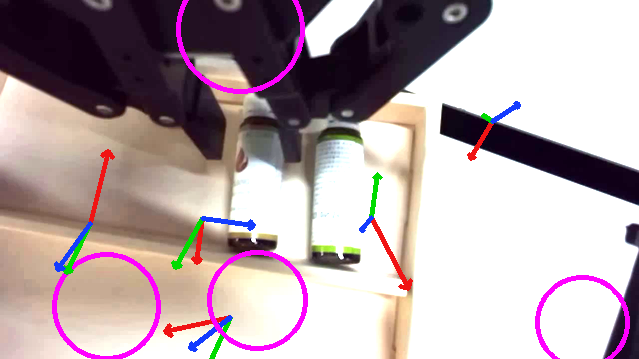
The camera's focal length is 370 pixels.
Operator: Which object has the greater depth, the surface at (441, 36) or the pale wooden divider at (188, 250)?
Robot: The pale wooden divider at (188, 250)
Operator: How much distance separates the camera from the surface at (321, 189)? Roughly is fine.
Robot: 18 cm
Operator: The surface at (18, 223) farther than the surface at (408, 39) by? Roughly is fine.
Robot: 10 cm
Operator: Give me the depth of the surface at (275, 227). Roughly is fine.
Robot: 17 cm
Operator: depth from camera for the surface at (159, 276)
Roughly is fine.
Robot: 19 cm
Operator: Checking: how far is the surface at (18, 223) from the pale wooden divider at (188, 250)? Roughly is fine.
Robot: 9 cm
